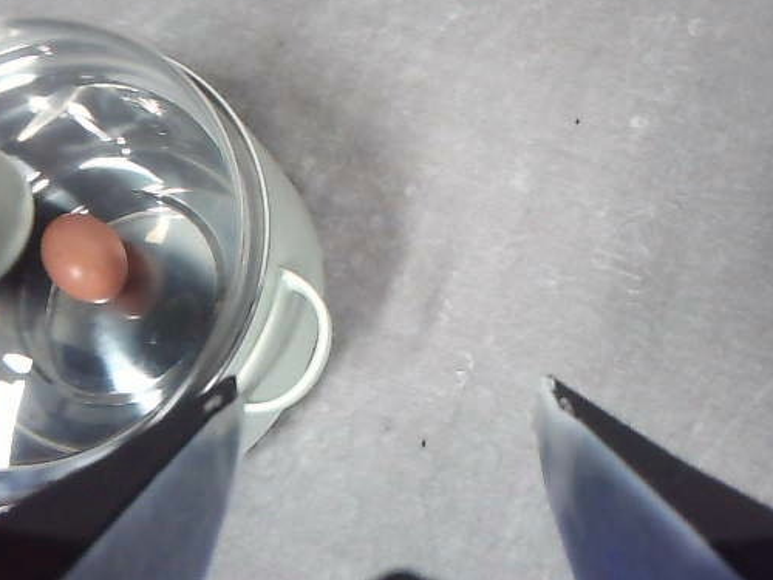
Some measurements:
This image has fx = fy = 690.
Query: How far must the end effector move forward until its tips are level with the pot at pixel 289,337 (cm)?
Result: 19.2 cm.
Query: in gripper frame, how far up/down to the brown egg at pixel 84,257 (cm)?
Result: 6.6 cm down.
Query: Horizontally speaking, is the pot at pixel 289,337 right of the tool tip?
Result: No.
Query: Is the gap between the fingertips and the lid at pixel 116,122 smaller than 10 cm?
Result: No.
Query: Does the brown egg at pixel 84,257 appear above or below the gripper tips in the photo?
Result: Above.
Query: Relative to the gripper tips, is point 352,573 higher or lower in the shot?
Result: Lower.
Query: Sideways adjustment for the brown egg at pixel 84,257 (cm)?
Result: 16.8 cm to the left.
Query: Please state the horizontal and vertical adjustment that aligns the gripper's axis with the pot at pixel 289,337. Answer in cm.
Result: 5.0 cm to the left / 8.9 cm down.
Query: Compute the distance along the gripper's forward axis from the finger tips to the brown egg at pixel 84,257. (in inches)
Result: 9.6 in.
